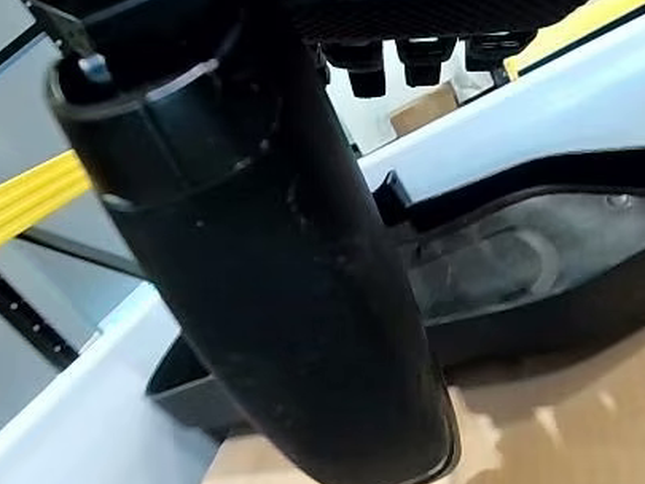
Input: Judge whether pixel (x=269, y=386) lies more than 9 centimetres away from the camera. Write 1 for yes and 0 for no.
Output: 0
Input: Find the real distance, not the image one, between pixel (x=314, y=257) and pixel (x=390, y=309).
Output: 1.5 centimetres
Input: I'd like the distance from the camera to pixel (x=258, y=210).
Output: 5.0 centimetres
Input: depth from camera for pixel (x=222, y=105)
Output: 4.6 centimetres
